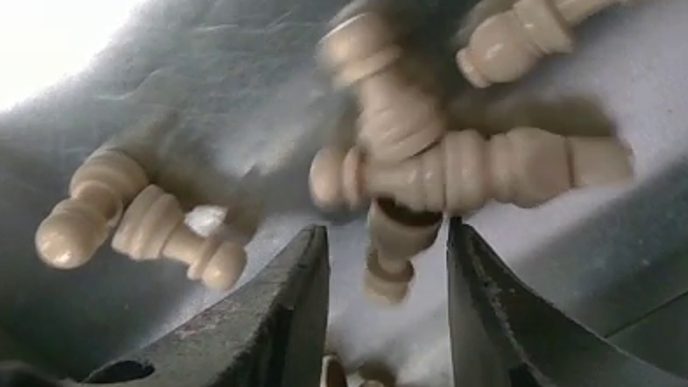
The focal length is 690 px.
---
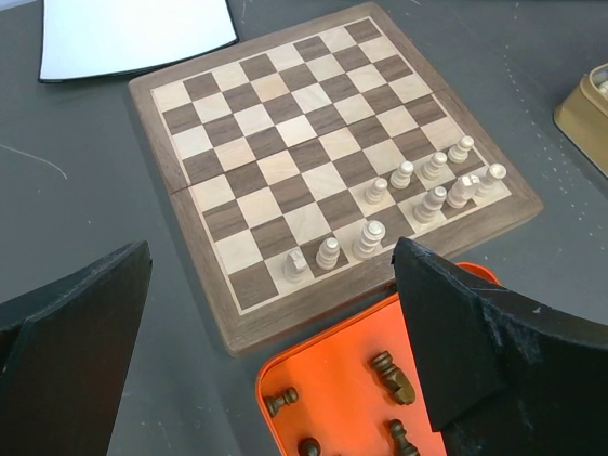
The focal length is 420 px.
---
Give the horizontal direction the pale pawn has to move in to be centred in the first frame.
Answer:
right
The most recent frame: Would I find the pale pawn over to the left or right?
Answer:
right
